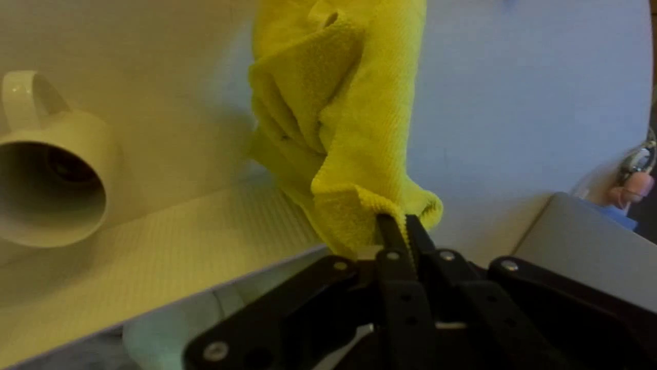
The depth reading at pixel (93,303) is 27 centimetres.
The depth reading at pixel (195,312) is 37 centimetres.
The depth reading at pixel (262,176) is 41 centimetres.
